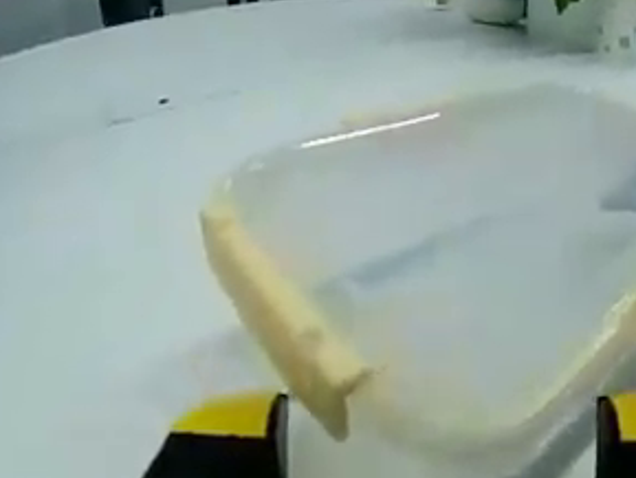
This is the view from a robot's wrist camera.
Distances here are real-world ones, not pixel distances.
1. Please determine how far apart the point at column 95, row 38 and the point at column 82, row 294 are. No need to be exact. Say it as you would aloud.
Twenty-eight inches.
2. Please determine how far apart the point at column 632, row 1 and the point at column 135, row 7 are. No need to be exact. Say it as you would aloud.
Eighty-four inches.
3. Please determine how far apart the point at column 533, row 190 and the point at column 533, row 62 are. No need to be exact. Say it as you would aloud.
Sixteen inches.
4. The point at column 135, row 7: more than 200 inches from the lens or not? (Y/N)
N.
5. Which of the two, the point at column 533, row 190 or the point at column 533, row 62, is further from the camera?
The point at column 533, row 62.
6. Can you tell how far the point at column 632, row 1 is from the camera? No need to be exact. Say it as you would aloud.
Nineteen inches.
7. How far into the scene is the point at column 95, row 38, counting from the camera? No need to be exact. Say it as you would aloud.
Twenty-nine inches.
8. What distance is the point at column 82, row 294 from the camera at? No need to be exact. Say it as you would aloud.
Eight inches.
